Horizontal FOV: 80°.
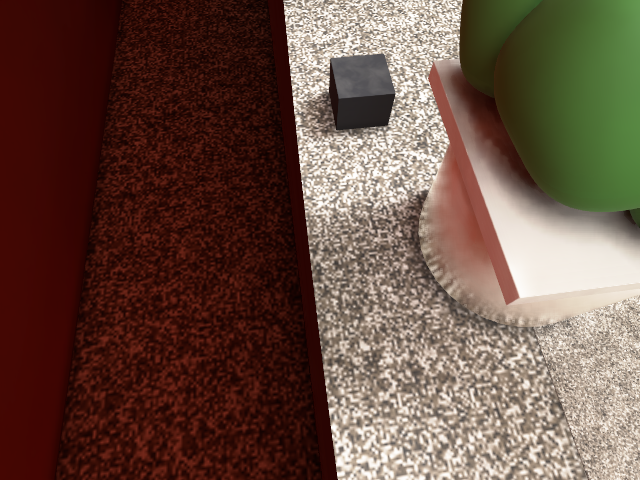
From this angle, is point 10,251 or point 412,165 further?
point 412,165

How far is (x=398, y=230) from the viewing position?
949 mm

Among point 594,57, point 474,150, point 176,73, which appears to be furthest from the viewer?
point 176,73

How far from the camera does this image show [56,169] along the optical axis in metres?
0.834

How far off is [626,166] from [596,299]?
28.6 cm

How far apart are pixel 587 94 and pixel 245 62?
1.043 meters

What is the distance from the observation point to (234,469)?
0.727 metres

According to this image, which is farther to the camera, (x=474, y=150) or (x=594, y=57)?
(x=474, y=150)

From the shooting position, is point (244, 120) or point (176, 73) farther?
point (176, 73)

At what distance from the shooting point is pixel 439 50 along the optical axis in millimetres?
1227

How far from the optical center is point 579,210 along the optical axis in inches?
21.69

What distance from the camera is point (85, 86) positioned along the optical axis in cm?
100.0

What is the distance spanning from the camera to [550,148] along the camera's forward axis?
43.3 cm

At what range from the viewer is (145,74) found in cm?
116.7

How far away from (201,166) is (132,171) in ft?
0.596

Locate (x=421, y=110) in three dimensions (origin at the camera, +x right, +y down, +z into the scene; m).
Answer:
(0.297, -0.379, 1.118)

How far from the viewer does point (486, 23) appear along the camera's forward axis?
1.630 ft

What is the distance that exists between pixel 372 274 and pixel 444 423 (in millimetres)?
341

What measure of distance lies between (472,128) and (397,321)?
439mm

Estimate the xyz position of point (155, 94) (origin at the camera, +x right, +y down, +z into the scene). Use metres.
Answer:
(-0.488, -0.432, 1.133)

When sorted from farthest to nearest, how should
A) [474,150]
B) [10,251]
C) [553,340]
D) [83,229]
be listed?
1. [83,229]
2. [553,340]
3. [10,251]
4. [474,150]

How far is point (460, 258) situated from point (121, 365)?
2.385 feet

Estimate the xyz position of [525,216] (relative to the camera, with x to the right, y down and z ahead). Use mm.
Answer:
(294, -34, 546)
